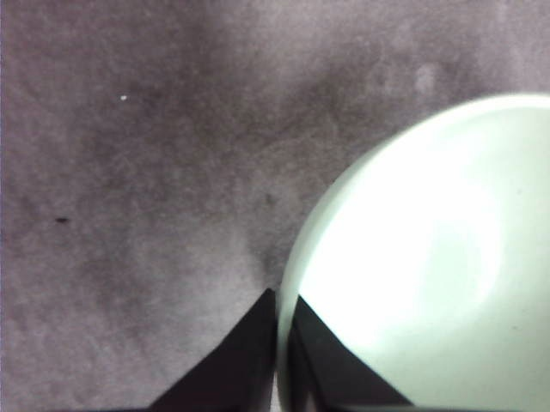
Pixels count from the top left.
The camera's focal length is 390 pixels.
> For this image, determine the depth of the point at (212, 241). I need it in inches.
5.9
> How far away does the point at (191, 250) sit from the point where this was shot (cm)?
14.9
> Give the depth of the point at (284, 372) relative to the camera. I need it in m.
0.103
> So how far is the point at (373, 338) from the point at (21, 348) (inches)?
5.1
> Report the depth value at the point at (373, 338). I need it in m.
0.157
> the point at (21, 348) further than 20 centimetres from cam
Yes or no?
No
